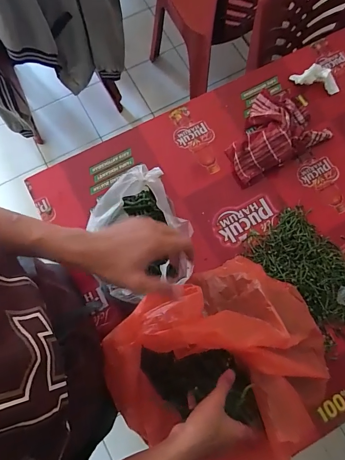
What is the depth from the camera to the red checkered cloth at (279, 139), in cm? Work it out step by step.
Opposite edges: (238, 183), (329, 130)
Actual span parallel to the image plane ≈ 25.5 cm
Apparent span = √((329 - 238)² + (183 - 130)²) = 105 px
Focal length ≈ 320 px
Depth = focal length · actual span / apparent span = 320 · 25.5 / 105 = 77.7 cm
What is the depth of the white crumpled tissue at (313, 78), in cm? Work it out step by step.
Opposite edges: (289, 76), (339, 91)
Actual span parallel to the image plane ≈ 13.3 cm
Apparent span = √((339 - 289)² + (91 - 76)²) = 52 px
Depth = focal length · actual span / apparent span = 320 · 13.3 / 52 = 81.8 cm
